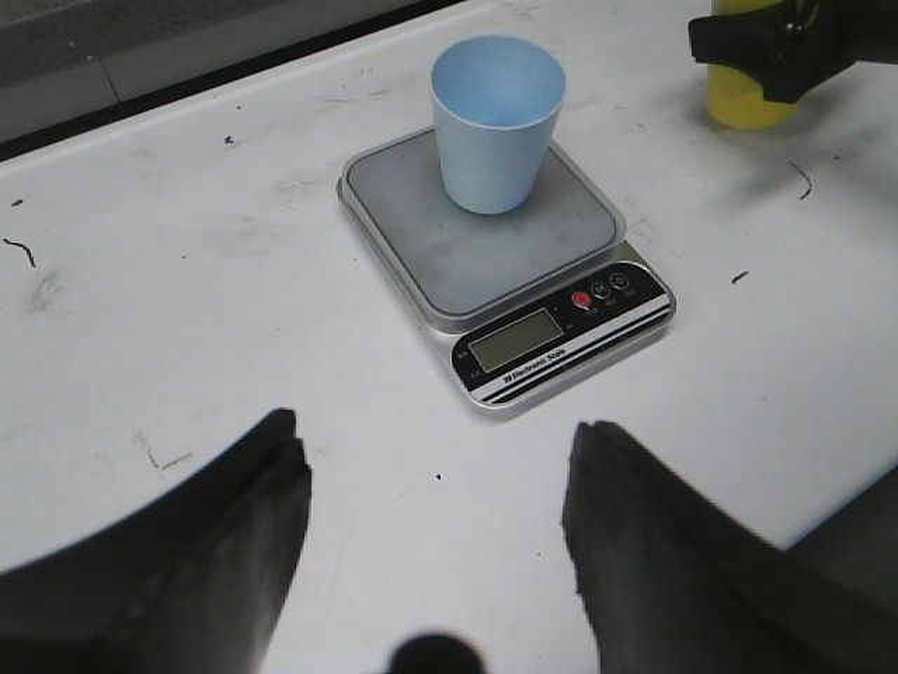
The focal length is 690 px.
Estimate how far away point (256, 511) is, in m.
0.092
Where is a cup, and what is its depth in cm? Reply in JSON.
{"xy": [497, 84], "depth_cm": 41.2}
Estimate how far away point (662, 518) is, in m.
0.087
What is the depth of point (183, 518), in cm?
8.0
